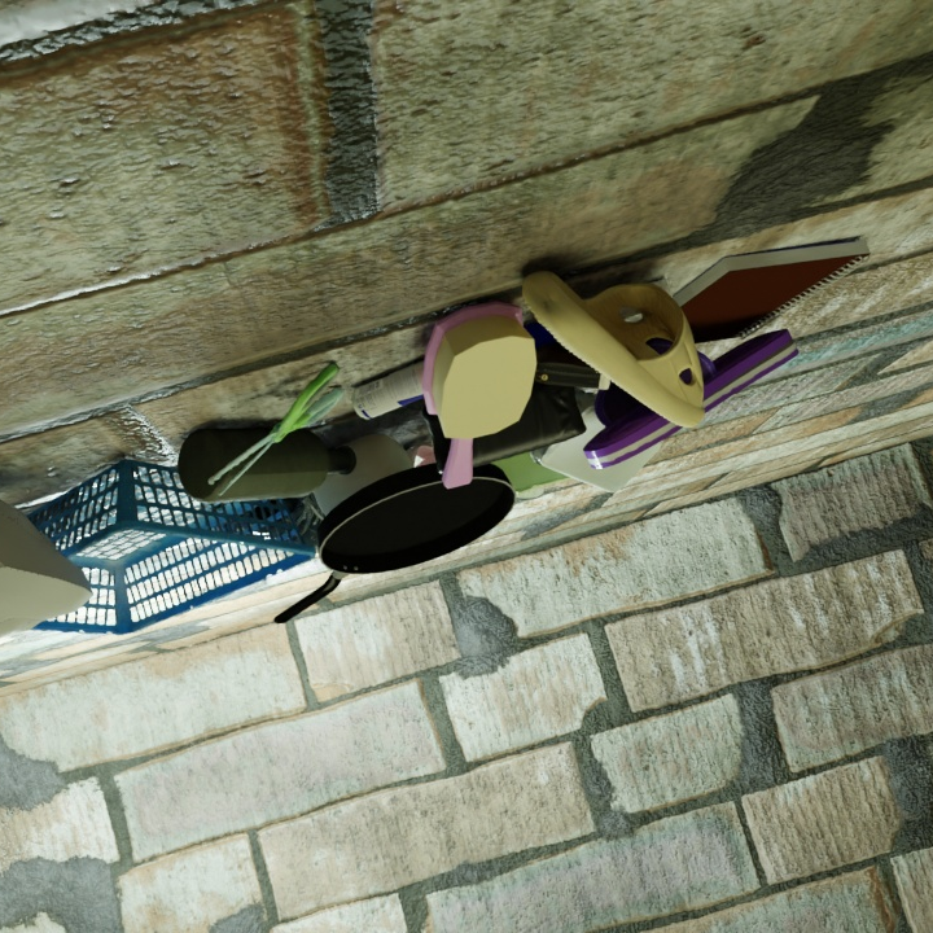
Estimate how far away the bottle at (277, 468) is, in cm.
119.3
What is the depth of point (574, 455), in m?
1.292
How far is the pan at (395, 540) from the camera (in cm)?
133.7
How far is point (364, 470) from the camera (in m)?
1.303
